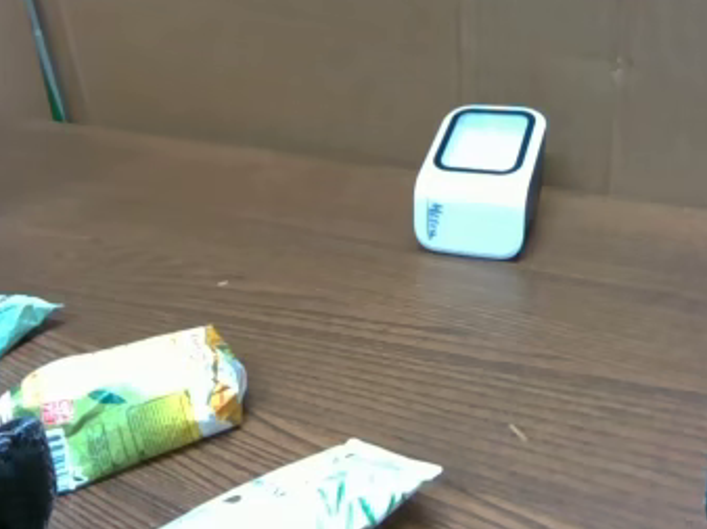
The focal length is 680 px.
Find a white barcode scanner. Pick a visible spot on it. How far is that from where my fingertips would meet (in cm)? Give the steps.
Where the fingertips would meet: at (375, 457), depth ~ 9.5 cm
White barcode scanner: at (477, 182), depth ~ 52.2 cm
Ahead = object depth - fingertip depth = 52.2 - 9.5 = 42.7 cm
Right of the fingertips ~ 7.8 cm
Down from the fingertips ~ -5.5 cm
Straight-line distance = sqrt(ahead**2 + right**2 + down**2) = sqrt(42.7**2 + 7.8**2 + (-5.5)**2) = 43.8 cm
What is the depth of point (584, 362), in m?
0.41
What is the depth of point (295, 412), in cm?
38.9
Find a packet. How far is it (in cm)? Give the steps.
Pixel: (139, 398)
Opposite edges: (84, 356), (127, 465)
Apparent span = sqrt((127 - 84)**2 + (465 - 356)**2) = 117 px
Physical span ~ 6.4 cm
Distance = focal length * physical span / apparent span = 680 * 6.4 / 117 = 37.2 cm
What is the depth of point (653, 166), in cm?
60.6
